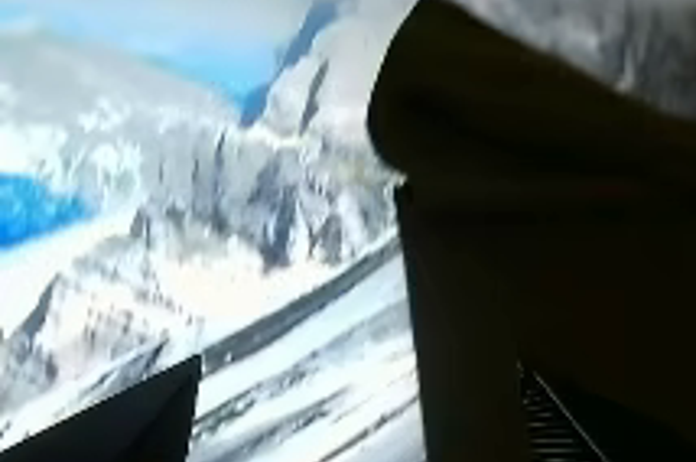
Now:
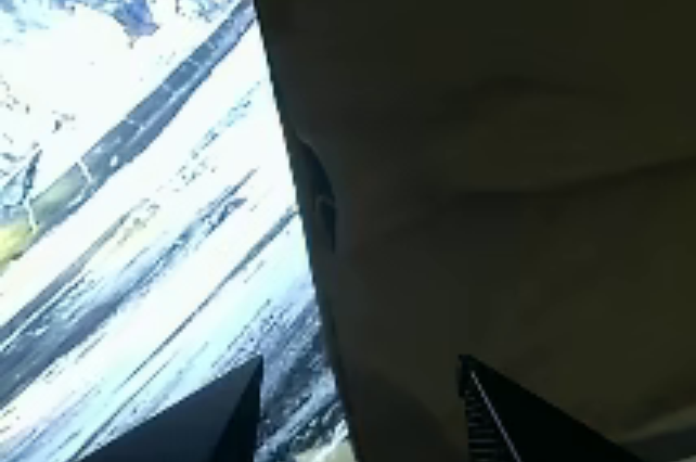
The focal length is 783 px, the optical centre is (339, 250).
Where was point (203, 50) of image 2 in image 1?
[321, 289]
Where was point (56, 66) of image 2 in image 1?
[201, 276]
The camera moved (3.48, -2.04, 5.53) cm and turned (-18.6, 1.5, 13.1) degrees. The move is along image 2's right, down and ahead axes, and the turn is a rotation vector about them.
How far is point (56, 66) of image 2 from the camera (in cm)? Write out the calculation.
Match in image 1: (201, 276)
Lens distortion: small
Corrected for the turn = (201, 276) rotated by (18.6, -1.5, -13.1) degrees = (154, 52)
Parallax in x = 154 - 56 = 98 px
Pixels from centre = 154 - 339 = -185 px
Depth = (focal length * move right - pixels from centre * move ahead) / parallax = (783 * 3.48 - (-185) * 5.53) / 98 = (2724.84 - (-1023.05)) / 98 = 3747.89 / 98 = 38.2 cm
